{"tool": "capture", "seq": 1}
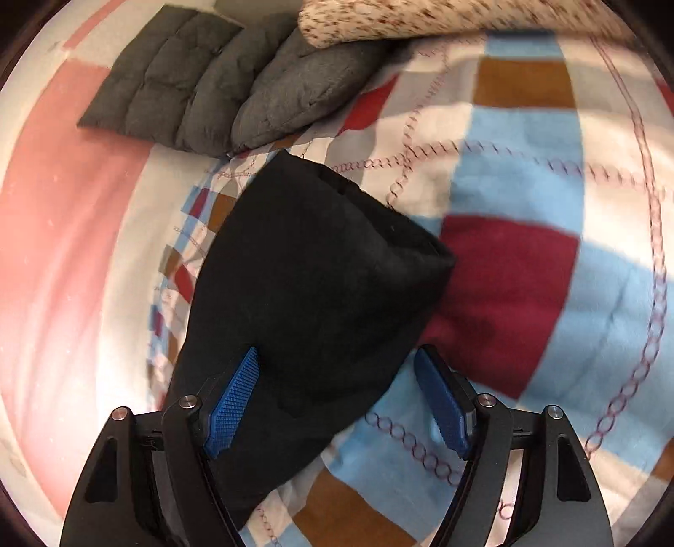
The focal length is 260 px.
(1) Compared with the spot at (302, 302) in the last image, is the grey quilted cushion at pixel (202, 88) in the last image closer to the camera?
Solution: nope
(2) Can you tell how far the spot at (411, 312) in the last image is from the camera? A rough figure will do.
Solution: It's about 102 millimeters away.
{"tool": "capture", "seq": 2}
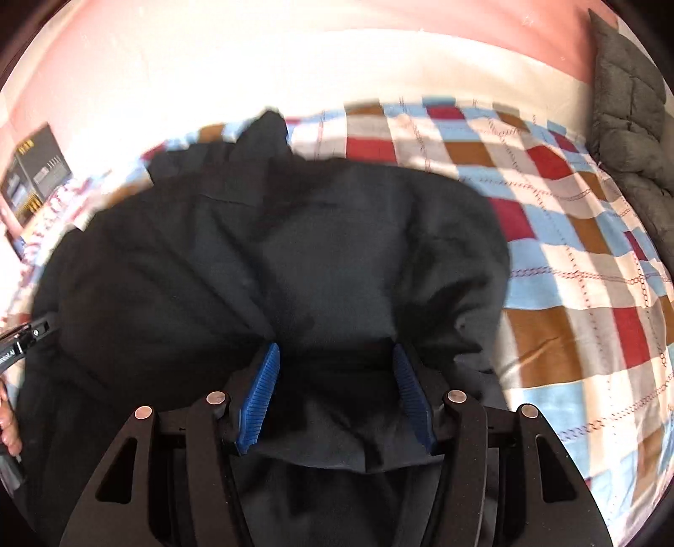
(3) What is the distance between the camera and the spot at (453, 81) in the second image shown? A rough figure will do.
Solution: I'd say 340 millimeters.
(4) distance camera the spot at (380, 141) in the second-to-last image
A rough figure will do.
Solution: It's roughly 168 millimeters from the lens.
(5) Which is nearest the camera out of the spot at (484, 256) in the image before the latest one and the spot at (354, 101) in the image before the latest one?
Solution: The spot at (484, 256) in the image before the latest one is the nearer one.
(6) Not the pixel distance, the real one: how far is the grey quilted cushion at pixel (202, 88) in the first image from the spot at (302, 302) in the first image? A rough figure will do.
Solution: Around 510 millimeters.
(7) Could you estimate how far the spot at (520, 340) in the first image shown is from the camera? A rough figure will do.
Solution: It's roughly 75 millimeters from the lens.
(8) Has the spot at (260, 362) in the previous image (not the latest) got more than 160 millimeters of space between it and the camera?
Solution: nope
